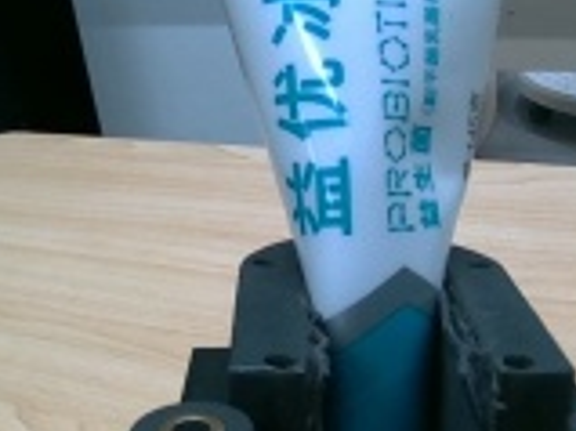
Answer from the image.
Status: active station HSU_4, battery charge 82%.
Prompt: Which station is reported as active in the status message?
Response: The active station is HSU_4.

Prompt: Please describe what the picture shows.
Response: A white tube with teal lettering is positioned between two dark gripper jaws, with a light wood-grain surface behind it.

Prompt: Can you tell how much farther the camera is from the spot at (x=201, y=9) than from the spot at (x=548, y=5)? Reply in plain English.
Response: The camera's distance to the spot at (x=201, y=9) is greater than its distance to the spot at (x=548, y=5) by 231 millimeters.

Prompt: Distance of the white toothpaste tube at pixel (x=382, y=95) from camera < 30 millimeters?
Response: No

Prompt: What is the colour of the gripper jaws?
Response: Dark grey or black

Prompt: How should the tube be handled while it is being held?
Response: It should be gripped gently, since excessive squeezing could deform it or force out its contents.

